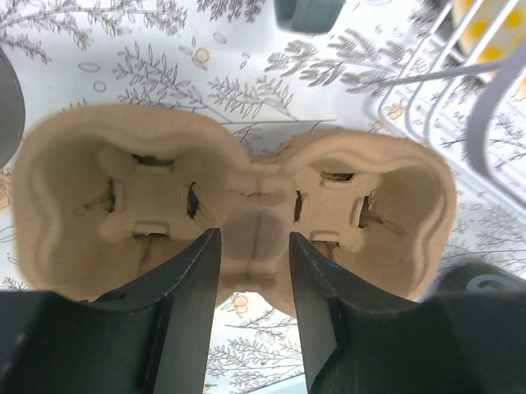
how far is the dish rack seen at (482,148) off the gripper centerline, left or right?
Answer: Best guess: 0.08 metres to the right.
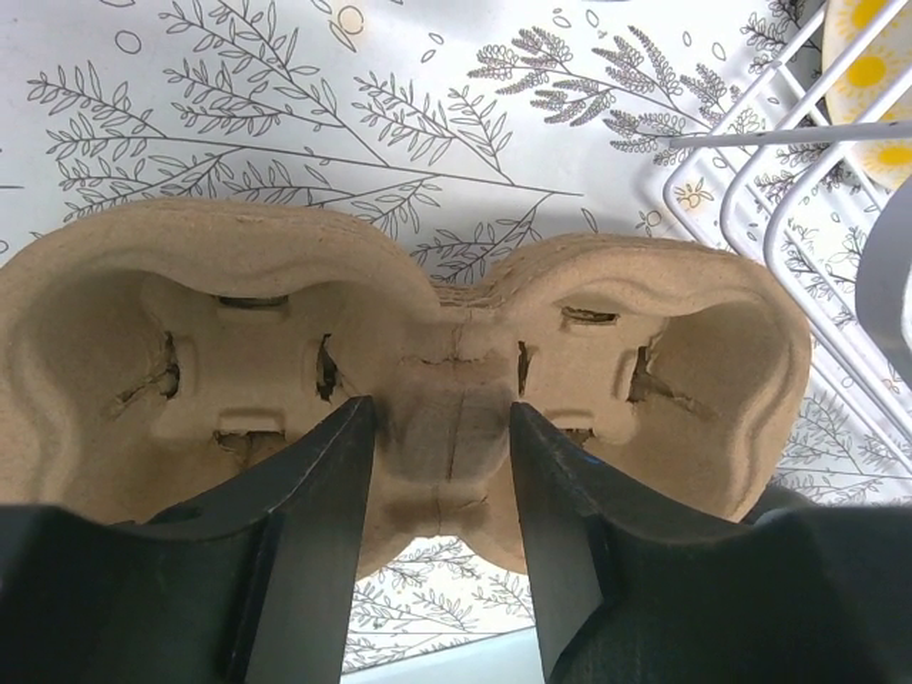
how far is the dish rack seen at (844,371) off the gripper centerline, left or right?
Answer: Best guess: 0.18 metres to the right.
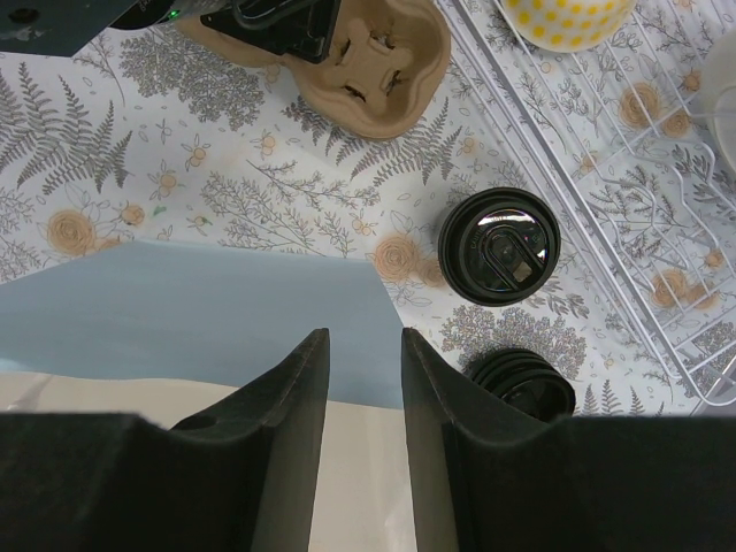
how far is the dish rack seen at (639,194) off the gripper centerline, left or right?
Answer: Best guess: 0.26 metres to the right.
